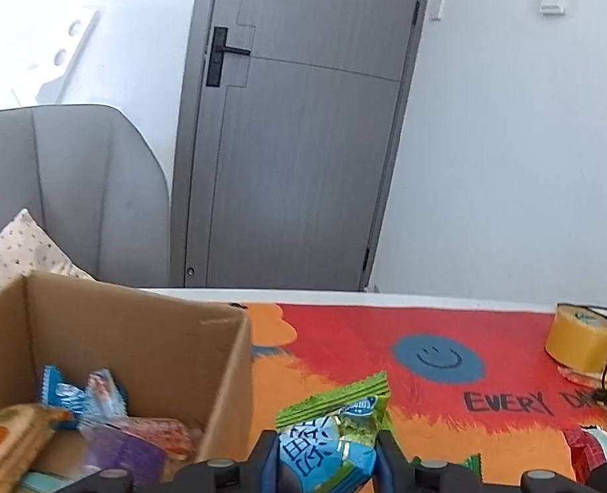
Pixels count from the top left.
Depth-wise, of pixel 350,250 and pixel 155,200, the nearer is pixel 155,200.
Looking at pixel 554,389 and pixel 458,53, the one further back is pixel 458,53.
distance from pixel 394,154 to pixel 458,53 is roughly 2 ft
